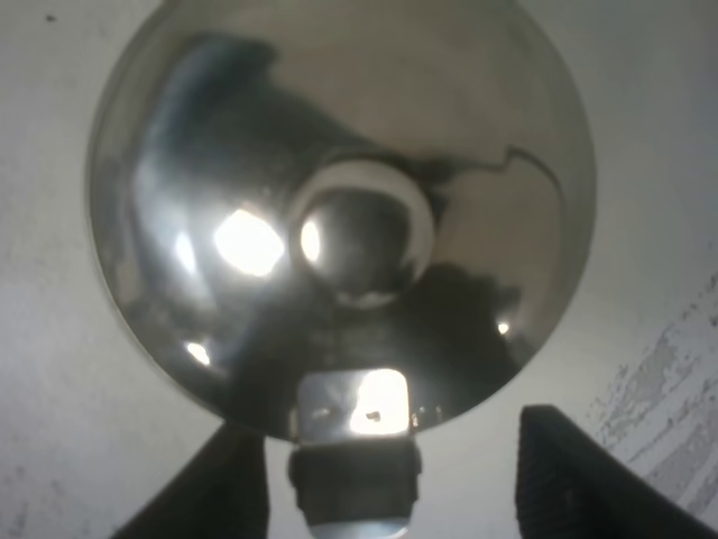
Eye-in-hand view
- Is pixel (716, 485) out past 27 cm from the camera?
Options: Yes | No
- No
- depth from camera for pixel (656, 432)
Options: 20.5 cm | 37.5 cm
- 20.5 cm
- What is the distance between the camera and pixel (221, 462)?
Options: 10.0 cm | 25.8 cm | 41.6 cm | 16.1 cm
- 10.0 cm
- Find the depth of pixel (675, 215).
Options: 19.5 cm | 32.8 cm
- 19.5 cm
